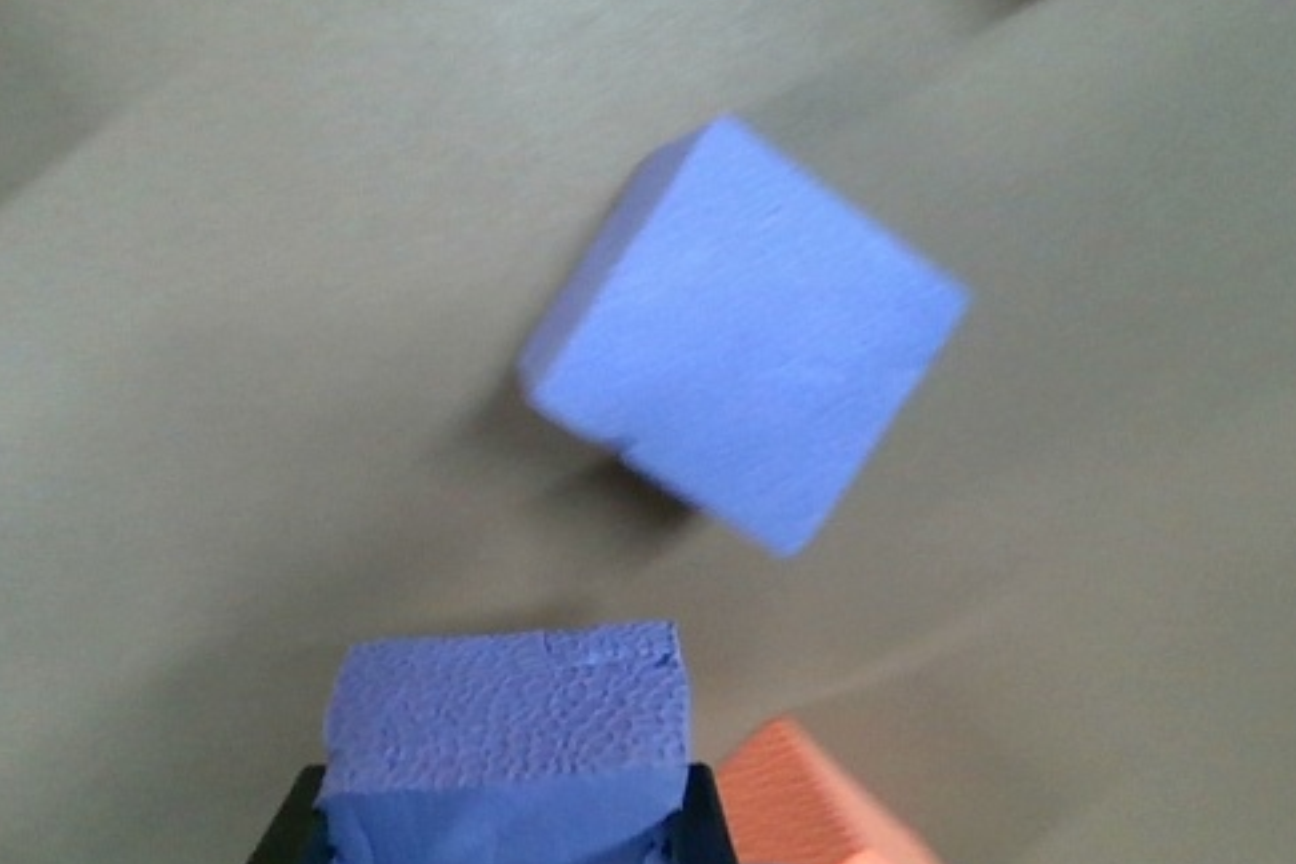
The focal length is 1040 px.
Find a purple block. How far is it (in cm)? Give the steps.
Position in the image: (505, 777)
Edges: (334, 848), (662, 848)
Span in pixels = 662 - 334 = 328 px
True span ≈ 4.4 cm
Distance = focal length · true span / span in pixels = 1040 · 4.4 / 328 = 14.0 cm
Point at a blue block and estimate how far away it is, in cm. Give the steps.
Position in the image: (742, 332)
Edges: (645, 476), (833, 194)
Span in pixels = √((833 - 645)² + (476 - 194)²) = 339 px
True span ≈ 6.1 cm
Distance = focal length · true span / span in pixels = 1040 · 6.1 / 339 = 18.7 cm
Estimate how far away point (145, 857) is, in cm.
25.4
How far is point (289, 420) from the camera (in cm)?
23.8
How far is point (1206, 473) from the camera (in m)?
0.264
